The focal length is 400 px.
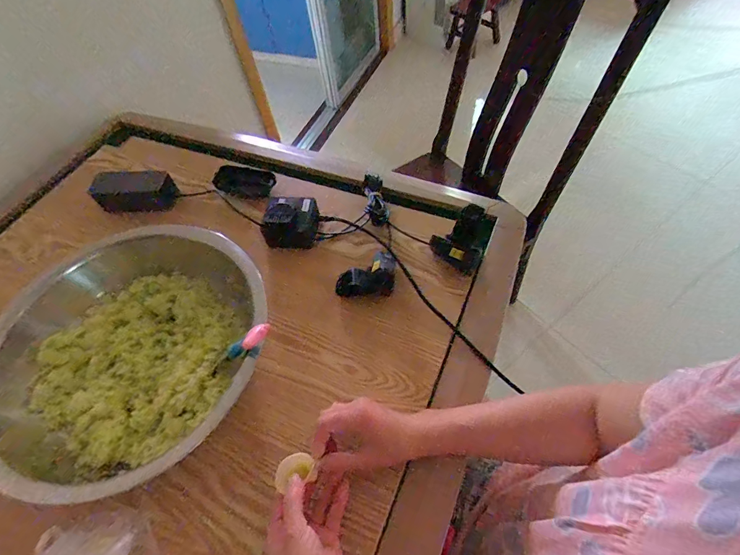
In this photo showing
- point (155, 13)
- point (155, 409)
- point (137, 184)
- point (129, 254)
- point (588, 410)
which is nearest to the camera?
point (588, 410)

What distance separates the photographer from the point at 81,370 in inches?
20.33

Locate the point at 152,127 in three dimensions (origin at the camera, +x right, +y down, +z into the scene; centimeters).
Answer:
(-48.7, -33.5, 88.5)

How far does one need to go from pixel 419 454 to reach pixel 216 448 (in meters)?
0.246

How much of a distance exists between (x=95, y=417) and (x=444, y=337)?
435mm

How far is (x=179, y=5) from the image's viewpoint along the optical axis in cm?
119.7

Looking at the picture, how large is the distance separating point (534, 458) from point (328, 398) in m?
0.245

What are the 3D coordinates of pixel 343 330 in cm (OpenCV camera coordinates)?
(-3.6, 7.4, 55.0)

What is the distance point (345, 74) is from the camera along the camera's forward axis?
2.228 metres

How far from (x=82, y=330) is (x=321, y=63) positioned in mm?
2050

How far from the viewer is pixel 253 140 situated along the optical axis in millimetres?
839

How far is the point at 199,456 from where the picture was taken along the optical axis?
0.476 m

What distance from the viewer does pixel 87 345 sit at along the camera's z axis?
53.5 cm

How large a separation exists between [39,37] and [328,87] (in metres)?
1.369

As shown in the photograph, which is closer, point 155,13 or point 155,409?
point 155,409

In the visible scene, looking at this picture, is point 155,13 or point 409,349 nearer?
point 409,349

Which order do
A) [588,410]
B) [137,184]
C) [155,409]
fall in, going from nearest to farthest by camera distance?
[588,410] → [155,409] → [137,184]

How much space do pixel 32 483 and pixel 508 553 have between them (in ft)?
1.592

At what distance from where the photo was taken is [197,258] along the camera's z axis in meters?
0.570

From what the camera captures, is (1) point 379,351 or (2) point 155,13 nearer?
(1) point 379,351

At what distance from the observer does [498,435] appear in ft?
1.409

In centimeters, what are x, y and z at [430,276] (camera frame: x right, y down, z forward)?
(9.1, -0.1, 59.9)

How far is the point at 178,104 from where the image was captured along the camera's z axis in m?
1.403
